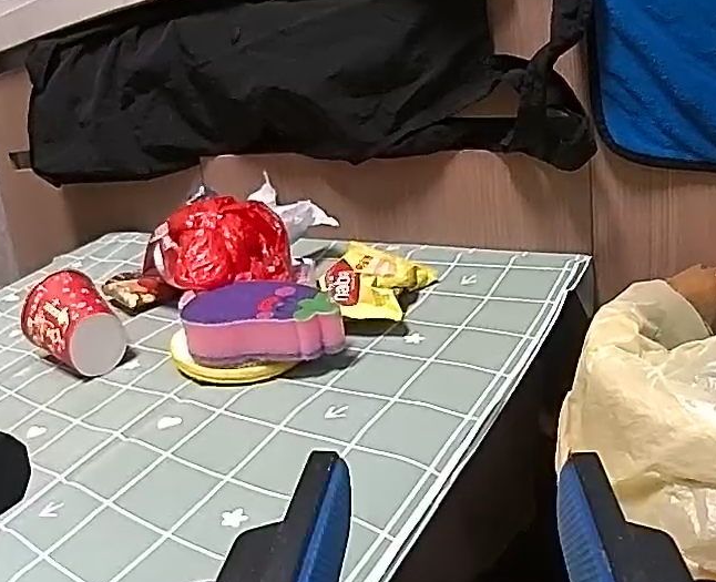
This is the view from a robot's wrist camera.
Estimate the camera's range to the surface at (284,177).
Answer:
70.2 cm
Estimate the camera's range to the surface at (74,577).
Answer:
29.0 cm
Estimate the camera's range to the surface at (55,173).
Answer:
82.1 cm
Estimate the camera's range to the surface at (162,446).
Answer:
38.8 cm
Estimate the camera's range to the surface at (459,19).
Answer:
53.1 cm
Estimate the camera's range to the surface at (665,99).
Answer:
46.6 cm
